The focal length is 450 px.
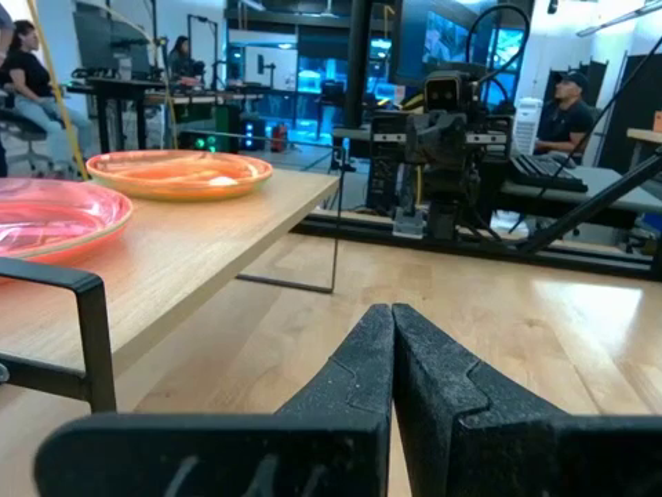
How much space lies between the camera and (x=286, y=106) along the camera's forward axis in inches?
207.15

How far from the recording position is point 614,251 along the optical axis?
2.533ft

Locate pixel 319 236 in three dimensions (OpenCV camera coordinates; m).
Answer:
(-0.019, -0.020, 0.778)

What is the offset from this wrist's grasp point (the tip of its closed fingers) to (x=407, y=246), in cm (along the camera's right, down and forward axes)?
(11.5, -2.4, 64.4)

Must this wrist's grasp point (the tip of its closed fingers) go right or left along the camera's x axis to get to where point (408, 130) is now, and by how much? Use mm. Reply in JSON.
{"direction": "right", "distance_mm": 89}

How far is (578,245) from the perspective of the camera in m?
0.793

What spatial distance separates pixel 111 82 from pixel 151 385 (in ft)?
13.023

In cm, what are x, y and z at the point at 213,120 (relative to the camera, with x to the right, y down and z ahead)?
(-128.7, -139.8, 496.1)

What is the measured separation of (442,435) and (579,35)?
5809 mm

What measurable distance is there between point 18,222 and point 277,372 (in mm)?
225

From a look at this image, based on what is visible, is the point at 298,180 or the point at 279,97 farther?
the point at 279,97

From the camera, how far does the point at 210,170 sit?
17.41 inches

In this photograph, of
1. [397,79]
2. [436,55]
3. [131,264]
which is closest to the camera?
[131,264]

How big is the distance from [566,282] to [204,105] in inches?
190.31

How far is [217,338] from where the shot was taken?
1.453ft

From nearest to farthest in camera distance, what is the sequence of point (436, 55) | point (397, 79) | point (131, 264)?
point (131, 264), point (397, 79), point (436, 55)

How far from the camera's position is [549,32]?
15.663ft

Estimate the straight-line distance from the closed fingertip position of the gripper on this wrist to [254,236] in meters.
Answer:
0.196

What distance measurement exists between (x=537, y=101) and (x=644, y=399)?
323.7 centimetres

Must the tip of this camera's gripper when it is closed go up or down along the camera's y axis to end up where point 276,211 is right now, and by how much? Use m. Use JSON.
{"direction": "up", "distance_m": 0.049}

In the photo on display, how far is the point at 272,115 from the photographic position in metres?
5.315

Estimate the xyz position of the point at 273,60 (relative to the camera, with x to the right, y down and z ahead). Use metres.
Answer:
(-0.654, -2.168, 5.182)

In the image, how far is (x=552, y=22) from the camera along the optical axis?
186.74 inches

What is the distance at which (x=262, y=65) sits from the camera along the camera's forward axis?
5.212 meters

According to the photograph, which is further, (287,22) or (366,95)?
(287,22)

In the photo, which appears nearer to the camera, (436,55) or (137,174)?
(137,174)

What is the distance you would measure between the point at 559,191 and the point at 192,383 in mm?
914
